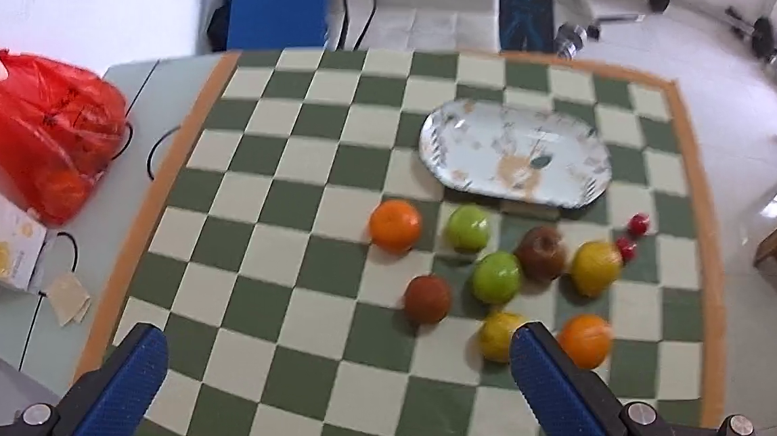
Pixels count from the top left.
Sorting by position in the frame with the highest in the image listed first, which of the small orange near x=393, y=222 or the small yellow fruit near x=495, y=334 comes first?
the small orange
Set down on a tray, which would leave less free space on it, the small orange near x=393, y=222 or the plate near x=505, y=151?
the plate
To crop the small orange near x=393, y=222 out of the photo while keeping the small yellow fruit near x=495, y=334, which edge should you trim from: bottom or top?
top
